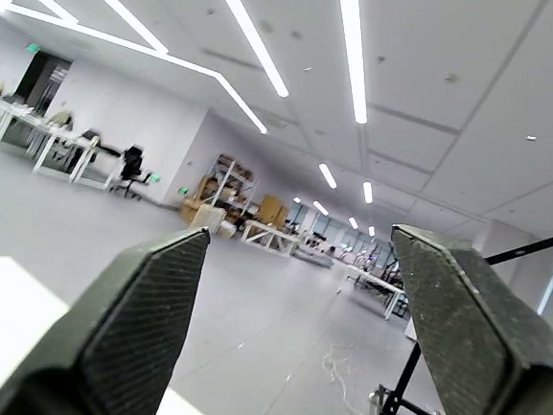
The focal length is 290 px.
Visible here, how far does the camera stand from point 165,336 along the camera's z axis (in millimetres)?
74

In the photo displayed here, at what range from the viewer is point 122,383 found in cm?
5.9

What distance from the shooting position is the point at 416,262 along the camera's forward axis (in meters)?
0.08

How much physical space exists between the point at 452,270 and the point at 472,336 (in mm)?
14

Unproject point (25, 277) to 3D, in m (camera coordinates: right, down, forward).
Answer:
(-0.491, 0.138, 0.594)

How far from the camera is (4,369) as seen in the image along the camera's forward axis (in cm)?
37.8

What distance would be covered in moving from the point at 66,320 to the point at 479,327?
0.08 m

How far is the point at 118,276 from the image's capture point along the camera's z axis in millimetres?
64

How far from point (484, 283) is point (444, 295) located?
10 mm

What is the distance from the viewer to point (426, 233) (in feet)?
0.26

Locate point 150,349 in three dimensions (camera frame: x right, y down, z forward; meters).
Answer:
(-0.029, 0.033, 0.068)

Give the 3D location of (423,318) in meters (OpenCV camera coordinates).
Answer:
(0.040, 0.031, 0.077)

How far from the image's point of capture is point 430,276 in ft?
0.24

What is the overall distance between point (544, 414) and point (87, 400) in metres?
0.08

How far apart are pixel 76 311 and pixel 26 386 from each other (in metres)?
0.01

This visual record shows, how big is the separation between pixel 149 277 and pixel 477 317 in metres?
0.07

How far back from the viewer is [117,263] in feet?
0.22

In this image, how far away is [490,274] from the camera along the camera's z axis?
0.194 ft
